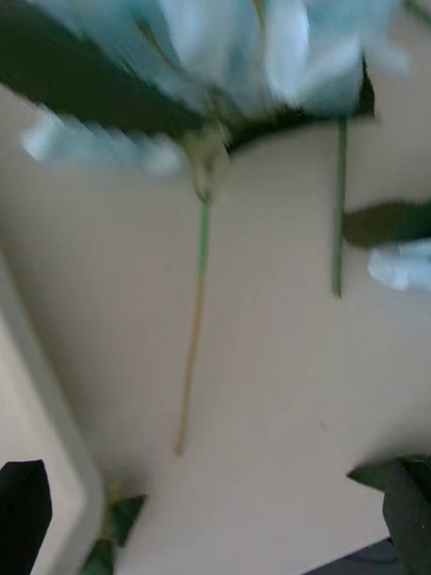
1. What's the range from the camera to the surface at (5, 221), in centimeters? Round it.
Estimated at 22 centimeters.
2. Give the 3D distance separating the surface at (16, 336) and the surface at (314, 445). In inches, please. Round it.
About 8 inches.
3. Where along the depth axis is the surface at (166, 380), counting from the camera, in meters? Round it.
Estimated at 0.25 meters.
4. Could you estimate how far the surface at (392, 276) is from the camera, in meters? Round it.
I'd say 0.24 meters.
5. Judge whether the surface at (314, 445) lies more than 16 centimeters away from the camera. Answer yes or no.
yes
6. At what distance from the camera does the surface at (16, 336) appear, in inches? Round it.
8 inches or so.
